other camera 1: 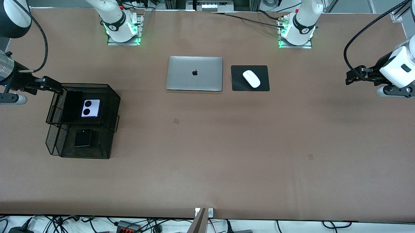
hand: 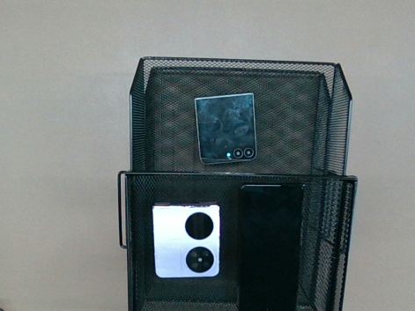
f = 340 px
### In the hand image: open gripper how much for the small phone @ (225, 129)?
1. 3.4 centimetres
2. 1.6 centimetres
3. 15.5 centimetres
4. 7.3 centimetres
4

